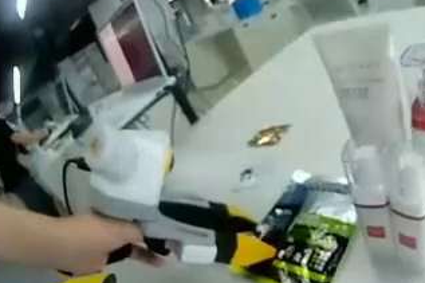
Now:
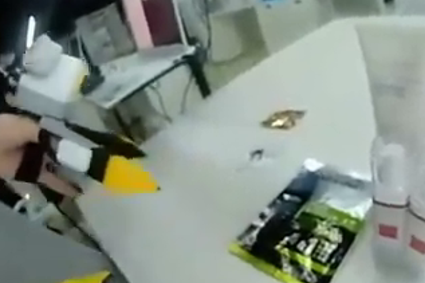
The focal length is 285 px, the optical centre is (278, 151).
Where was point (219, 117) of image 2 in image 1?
[207, 142]
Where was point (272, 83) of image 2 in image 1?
[255, 102]
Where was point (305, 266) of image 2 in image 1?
[302, 276]
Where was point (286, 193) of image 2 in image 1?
[277, 208]
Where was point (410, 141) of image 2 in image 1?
[381, 140]
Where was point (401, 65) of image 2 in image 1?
[360, 66]
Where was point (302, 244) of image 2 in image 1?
[298, 256]
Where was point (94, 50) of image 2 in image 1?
[81, 90]
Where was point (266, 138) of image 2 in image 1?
[254, 157]
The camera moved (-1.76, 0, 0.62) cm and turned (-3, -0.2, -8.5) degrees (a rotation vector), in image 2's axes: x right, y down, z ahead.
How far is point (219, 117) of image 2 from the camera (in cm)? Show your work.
Same point in image 1: (207, 142)
Lens distortion: small
Without the rotation = (207, 142) rotated by (3, 0.2, 8.5) degrees = (211, 117)
Parallax in x = 211 - 219 = -8 px, too small to triangulate
Depth by eye ≈ 58.6 cm
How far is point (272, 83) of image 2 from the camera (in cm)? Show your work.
Same point in image 1: (255, 102)
Lens distortion: small
Without the rotation = (255, 102) rotated by (3, 0.2, 8.5) degrees = (264, 84)
Parallax in x = 264 - 272 = -8 px, too small to triangulate
Depth by eye ≈ 66.4 cm
